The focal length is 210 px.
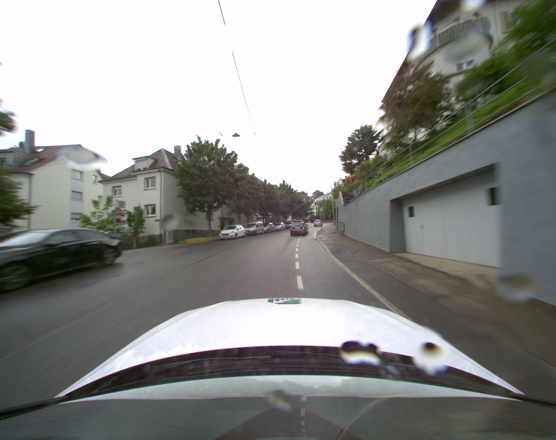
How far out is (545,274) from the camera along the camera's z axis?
3.30 m

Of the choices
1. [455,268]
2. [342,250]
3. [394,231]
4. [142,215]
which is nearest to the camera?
[455,268]

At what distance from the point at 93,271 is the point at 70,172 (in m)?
30.1

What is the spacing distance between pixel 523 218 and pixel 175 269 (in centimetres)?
837

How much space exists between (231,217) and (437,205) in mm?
30077

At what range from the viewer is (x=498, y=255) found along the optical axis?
4035 mm

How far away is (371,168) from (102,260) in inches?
685

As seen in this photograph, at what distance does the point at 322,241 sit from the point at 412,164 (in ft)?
25.7

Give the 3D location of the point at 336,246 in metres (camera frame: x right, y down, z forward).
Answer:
(2.86, 1.46, 10.99)

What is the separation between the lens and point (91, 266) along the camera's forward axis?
7.39 meters

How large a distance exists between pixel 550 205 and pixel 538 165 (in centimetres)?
70

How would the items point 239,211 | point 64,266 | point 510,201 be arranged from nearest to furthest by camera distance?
point 510,201
point 64,266
point 239,211

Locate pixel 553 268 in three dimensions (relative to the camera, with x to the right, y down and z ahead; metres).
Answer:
(4.18, 0.75, 3.20)

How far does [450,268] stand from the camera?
5375 mm

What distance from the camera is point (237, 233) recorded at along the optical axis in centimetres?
2166

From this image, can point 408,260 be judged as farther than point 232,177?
No

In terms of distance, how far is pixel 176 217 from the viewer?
879 inches

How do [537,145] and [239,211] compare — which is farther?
[239,211]

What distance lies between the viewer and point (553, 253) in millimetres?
3205

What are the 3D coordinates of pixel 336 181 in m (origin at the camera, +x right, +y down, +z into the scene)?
(4.59, -3.11, 17.57)

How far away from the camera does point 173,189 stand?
22073 mm

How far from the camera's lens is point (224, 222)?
31.6m

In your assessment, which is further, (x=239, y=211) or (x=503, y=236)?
(x=239, y=211)
